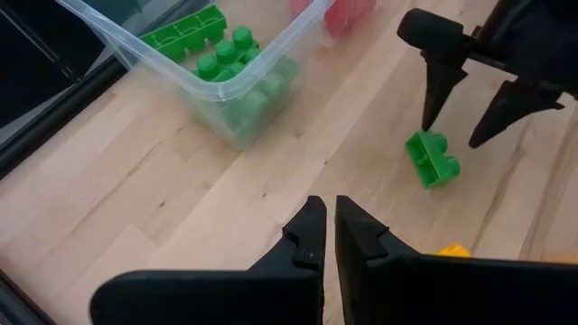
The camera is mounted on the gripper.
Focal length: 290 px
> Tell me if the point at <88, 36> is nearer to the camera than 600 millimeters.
no
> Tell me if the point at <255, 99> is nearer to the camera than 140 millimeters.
no
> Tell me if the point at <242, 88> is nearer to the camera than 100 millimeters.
no
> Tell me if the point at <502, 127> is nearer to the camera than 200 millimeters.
no
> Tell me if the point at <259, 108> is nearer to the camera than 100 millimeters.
no
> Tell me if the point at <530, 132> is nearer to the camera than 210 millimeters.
no
